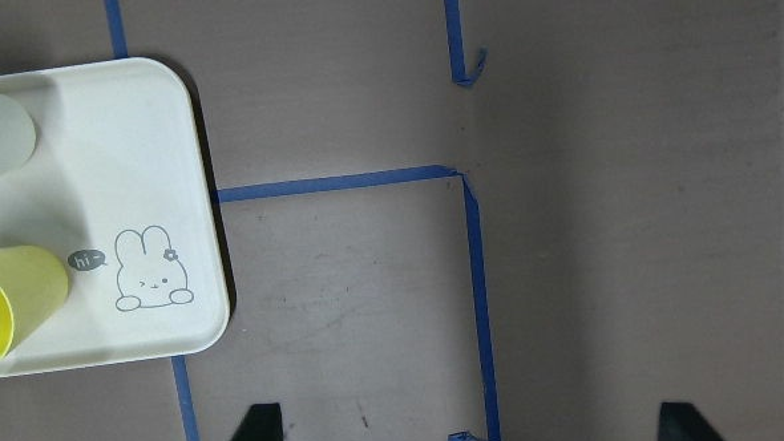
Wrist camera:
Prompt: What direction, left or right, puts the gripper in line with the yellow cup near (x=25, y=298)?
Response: Left for the yellow cup near (x=25, y=298).

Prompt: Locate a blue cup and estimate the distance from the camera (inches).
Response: This photo doesn't show any blue cup.

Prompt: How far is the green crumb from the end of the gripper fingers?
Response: I can't see the green crumb here.

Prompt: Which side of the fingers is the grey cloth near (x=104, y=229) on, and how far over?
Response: This image doesn't seem to have a grey cloth in it.

